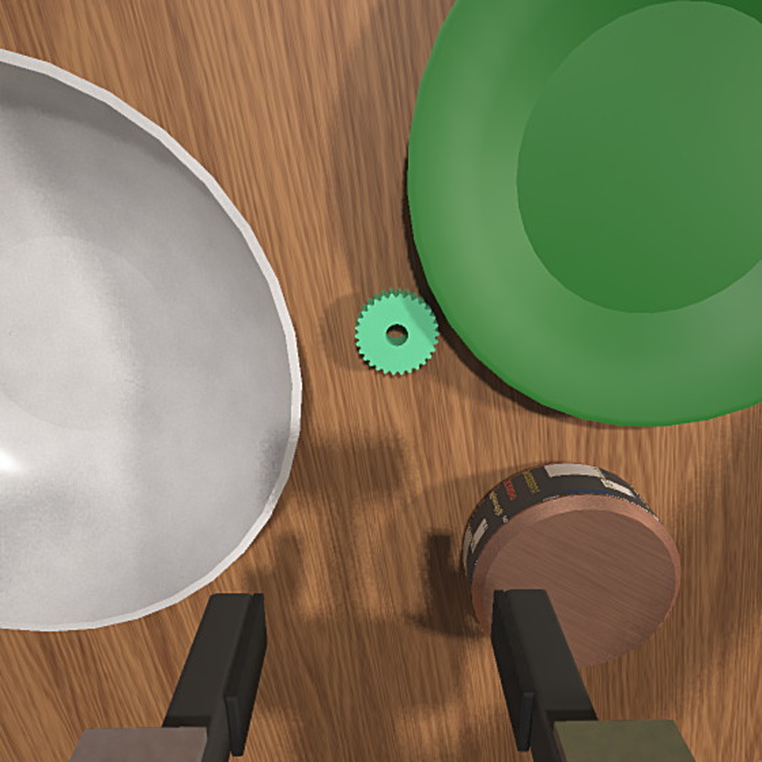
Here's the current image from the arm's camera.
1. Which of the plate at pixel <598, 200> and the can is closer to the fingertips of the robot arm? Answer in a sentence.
The fingertips lie closer to one of the plate at pixel <598, 200> and the can: the can.
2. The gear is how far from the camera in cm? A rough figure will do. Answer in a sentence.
The camera is separated from the gear by 23cm.
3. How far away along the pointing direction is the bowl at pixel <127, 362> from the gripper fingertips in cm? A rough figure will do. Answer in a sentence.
Only counting the approach direction, the bowl at pixel <127, 362> is forward of the fingertip plane by 12cm.
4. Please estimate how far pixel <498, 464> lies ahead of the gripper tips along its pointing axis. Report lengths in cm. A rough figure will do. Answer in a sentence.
To be level with pixel <498, 464>, the gripper must still advance 12cm.
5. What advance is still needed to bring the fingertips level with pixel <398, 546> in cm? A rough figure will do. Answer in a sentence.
Ignoring sideways offset, pixel <398, 546> is ahead of the fingertips along the gripper's pointing direction by 12cm.
